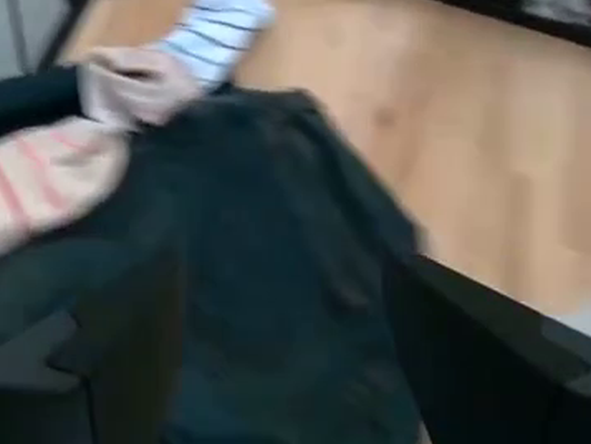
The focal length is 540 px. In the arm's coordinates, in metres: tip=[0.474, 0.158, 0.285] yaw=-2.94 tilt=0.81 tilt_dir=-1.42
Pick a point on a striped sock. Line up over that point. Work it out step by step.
Striped sock: pixel (229, 14)
Going straight down, the gripper lands at: (234, 387)
Offset right in the picture ≈ -0.004 m
Offset up in the picture ≈ 0.316 m
Picture right, in the arm's axes = (cos(yaw), sin(yaw)) = (cos(-2.94), sin(-2.94)) = (-0.980, -0.200)
Picture up, in the arm's axes = (-sin(yaw), cos(yaw)) = (0.200, -0.980)
Move = offset right · picture right + offset up · picture up = -0.004 · (-0.980, -0.200) + 0.316 · (0.200, -0.980) = (0.067, -0.309) m
Goal = tip + move = (0.474, 0.158) + (0.067, -0.309) = (0.541, -0.151) m
Distance to move = √(0.067² + (-0.309)²) = 0.316 m
Already lined up (within 0.02 m)? 0.316 ≥ 0.02, so no
